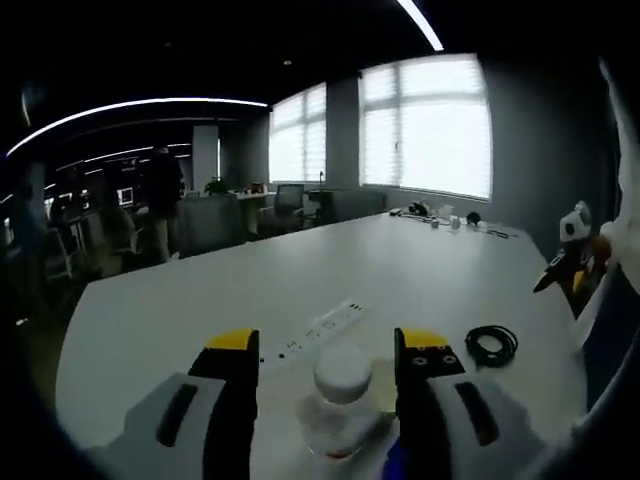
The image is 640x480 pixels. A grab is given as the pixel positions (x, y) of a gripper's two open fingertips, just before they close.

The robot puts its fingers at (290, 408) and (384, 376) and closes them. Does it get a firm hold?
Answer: Yes

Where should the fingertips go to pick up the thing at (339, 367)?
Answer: [[299, 388], [382, 394]]

